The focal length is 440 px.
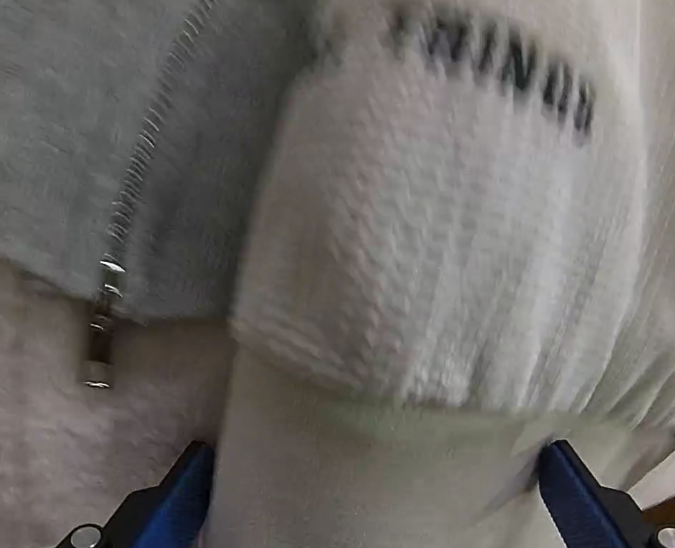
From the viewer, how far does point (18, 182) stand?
0.08 m

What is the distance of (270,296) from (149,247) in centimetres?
3.8

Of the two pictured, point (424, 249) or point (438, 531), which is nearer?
point (424, 249)

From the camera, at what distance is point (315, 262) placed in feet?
0.23

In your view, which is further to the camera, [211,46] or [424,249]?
[211,46]

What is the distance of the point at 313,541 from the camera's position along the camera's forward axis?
8.2 centimetres

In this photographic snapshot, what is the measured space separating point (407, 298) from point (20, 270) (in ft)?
0.29

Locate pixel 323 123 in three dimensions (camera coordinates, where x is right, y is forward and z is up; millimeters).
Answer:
(-3, 70, 25)

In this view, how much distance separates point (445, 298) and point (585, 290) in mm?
35

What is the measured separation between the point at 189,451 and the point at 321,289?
0.06 meters

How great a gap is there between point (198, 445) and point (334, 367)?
5.6cm

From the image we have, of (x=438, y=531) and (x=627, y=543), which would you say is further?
(x=438, y=531)

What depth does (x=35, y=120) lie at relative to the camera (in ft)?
0.25

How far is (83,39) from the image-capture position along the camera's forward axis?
7.8cm

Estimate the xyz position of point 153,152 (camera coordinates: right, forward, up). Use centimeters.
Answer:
(-4.1, 9.0, 2.8)

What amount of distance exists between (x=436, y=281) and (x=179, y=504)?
0.07 metres

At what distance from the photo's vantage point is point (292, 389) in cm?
7.6

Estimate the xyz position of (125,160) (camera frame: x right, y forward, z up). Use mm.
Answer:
(-47, 88, 26)

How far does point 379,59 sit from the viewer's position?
66 mm

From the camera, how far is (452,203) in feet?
0.22

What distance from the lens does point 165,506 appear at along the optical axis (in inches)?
3.16
